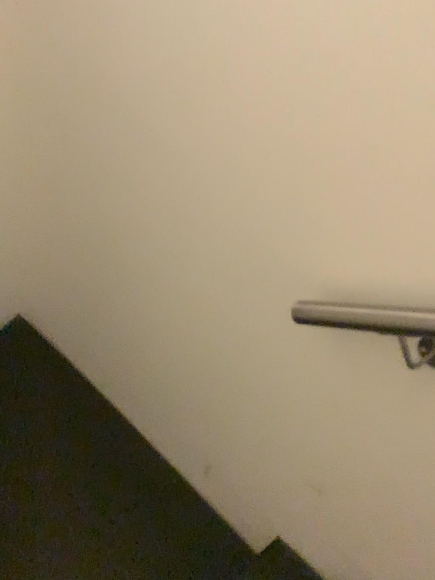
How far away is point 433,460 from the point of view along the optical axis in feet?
3.88

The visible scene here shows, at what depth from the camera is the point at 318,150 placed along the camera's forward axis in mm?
1083

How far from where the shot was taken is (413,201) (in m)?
0.98

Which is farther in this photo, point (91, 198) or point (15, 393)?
point (15, 393)

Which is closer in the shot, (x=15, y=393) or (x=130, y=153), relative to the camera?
(x=130, y=153)

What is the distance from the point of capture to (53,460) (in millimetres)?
2100

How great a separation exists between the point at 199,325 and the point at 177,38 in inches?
25.6

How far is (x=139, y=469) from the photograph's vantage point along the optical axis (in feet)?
6.84

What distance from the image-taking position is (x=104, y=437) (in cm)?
218

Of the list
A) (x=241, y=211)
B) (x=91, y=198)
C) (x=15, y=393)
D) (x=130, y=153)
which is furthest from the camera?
(x=15, y=393)

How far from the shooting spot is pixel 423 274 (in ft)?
3.37

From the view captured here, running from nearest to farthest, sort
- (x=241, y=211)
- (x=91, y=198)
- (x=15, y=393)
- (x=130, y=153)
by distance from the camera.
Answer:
(x=241, y=211)
(x=130, y=153)
(x=91, y=198)
(x=15, y=393)

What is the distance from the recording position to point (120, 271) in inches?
70.4

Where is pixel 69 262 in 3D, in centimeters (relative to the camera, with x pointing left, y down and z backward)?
(45, -8, -202)

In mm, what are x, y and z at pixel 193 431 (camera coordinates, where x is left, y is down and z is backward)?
(66, 393, -1852)

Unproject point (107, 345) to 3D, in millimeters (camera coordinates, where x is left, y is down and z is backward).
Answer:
(339, 170, -2054)

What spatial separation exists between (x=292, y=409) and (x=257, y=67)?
709mm

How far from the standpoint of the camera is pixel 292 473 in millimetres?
1565

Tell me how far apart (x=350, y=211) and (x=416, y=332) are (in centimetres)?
23

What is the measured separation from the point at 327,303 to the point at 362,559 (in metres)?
0.70

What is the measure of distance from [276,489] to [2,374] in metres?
1.17

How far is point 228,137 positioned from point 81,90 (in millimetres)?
487
